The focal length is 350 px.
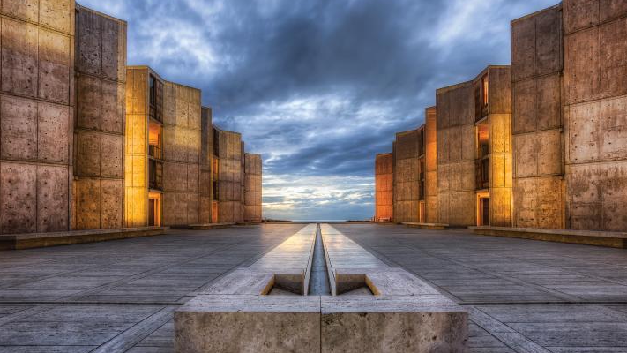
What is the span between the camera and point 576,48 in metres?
15.4

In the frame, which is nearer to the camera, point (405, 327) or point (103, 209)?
point (405, 327)

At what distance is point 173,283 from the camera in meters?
5.62

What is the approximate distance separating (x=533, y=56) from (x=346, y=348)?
66.0ft

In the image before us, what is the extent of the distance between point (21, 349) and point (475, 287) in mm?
5384

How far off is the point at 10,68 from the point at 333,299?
16.7m

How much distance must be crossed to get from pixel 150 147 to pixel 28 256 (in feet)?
50.8

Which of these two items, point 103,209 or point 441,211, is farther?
point 441,211

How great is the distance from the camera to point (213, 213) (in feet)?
111

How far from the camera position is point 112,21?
709 inches

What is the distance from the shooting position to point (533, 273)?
634 centimetres

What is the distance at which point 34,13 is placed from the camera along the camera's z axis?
1422 centimetres

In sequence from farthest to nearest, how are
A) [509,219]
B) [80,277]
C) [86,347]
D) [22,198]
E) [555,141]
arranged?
[509,219] > [555,141] > [22,198] > [80,277] > [86,347]

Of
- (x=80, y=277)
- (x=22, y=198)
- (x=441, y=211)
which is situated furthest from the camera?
(x=441, y=211)

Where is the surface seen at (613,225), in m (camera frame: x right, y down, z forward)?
(12.14, 1.98, 13.91)

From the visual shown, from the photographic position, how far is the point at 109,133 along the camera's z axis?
58.7 feet

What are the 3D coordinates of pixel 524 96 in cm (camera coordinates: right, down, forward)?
(1096, -415, 1792)

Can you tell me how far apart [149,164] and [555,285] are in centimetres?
2195

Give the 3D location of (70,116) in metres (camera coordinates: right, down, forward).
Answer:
(-10.31, -2.53, 15.11)

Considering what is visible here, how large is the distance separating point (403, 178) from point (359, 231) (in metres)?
15.8

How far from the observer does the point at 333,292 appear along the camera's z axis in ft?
17.6

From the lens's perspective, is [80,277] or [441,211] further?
[441,211]

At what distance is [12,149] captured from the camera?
533 inches
